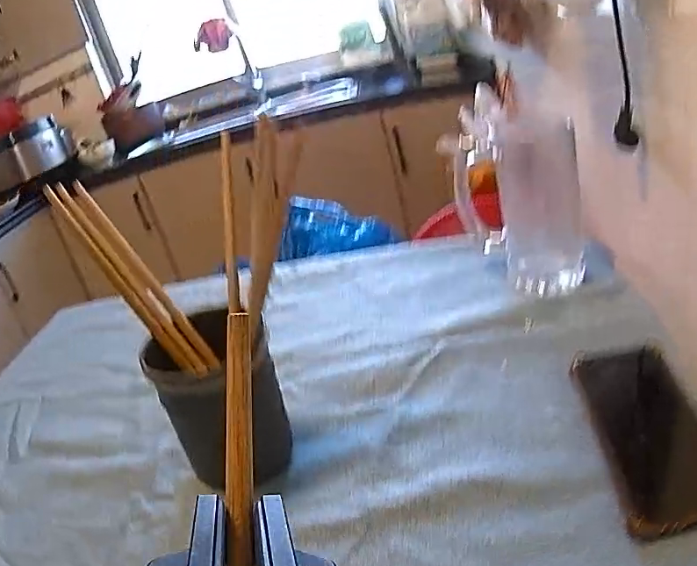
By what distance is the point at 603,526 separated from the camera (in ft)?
0.844

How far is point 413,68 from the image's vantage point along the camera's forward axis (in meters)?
1.774

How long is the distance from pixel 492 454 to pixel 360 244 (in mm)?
529

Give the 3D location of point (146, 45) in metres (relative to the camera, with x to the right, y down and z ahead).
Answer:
(-0.754, -0.996, 1.930)

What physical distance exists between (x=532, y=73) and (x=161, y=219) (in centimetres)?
113.9

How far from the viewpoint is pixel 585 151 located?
2.743ft

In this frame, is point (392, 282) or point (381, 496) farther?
point (392, 282)

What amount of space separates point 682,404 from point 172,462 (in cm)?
37.2

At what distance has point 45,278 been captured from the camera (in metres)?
1.496

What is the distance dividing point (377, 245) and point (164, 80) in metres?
1.577

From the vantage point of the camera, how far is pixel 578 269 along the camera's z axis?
19.29 inches

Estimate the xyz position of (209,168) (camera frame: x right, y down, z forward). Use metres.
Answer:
(-0.391, -0.342, 1.513)

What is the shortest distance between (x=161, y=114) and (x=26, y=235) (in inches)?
28.55

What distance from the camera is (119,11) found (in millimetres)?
1865

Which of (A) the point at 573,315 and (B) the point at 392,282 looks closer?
(A) the point at 573,315

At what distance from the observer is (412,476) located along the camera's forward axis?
322 mm

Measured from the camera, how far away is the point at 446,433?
35.0 centimetres

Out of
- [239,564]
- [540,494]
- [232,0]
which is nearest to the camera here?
[239,564]

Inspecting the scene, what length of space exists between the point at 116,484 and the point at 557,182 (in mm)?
442

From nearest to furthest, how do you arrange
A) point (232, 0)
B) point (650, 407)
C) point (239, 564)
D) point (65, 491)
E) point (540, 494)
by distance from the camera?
point (239, 564)
point (540, 494)
point (650, 407)
point (65, 491)
point (232, 0)

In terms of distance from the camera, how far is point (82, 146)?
6.317ft

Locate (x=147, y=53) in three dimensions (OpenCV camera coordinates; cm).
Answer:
(-75.1, -95.9, 194.5)
